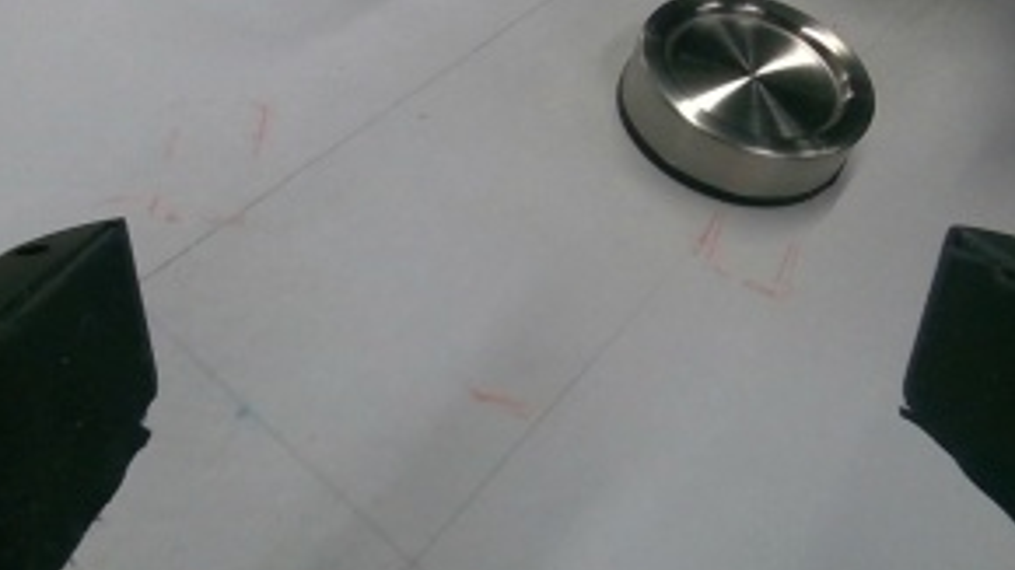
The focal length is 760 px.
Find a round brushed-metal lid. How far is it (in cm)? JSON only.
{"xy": [747, 92], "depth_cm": 21.8}
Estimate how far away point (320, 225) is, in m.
0.196
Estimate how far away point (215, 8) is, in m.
0.233
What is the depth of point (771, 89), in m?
0.220
